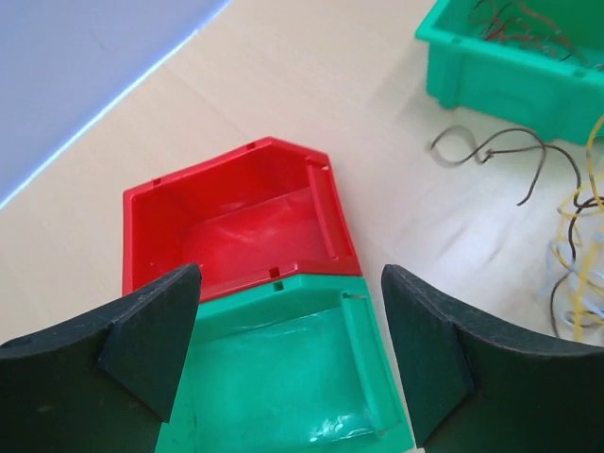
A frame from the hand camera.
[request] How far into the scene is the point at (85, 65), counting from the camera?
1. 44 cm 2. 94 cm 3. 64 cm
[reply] 1.
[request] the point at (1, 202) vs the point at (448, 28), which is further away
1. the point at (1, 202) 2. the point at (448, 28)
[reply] 1.
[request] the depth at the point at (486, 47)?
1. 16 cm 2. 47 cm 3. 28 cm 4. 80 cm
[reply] 3.
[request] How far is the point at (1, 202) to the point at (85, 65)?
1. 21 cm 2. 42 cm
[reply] 1.
